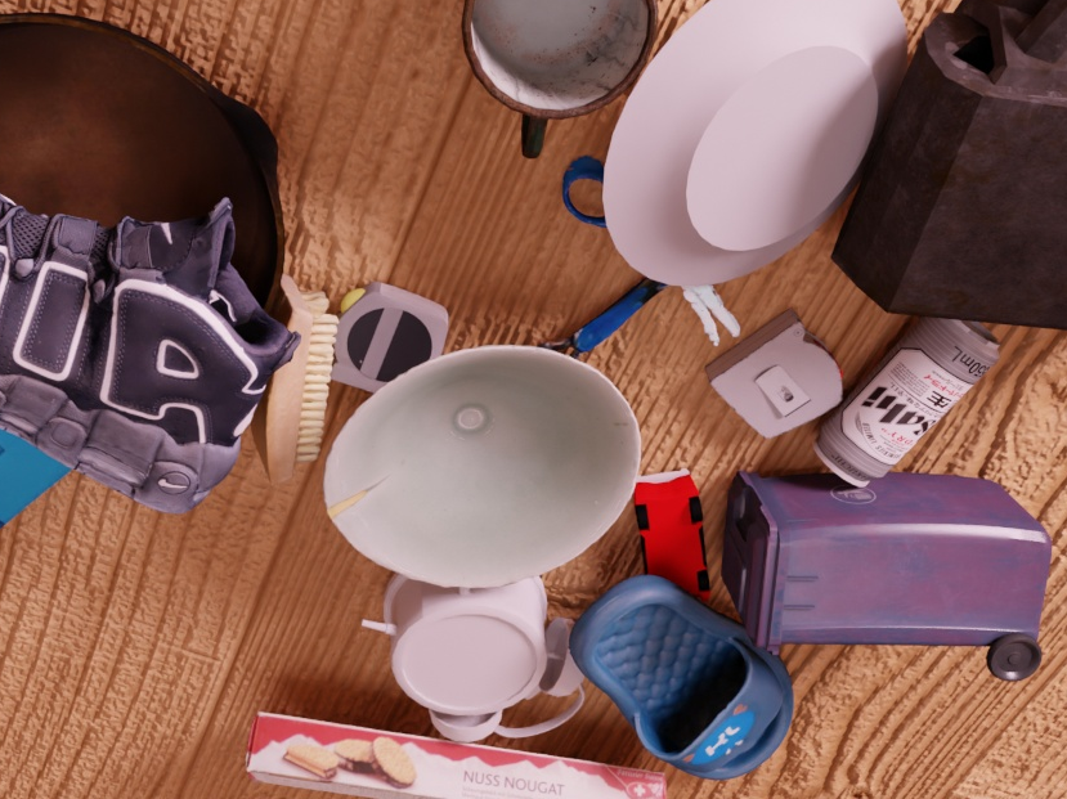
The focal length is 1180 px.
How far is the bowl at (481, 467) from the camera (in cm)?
66.9
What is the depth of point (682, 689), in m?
0.708
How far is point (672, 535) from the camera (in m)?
0.711
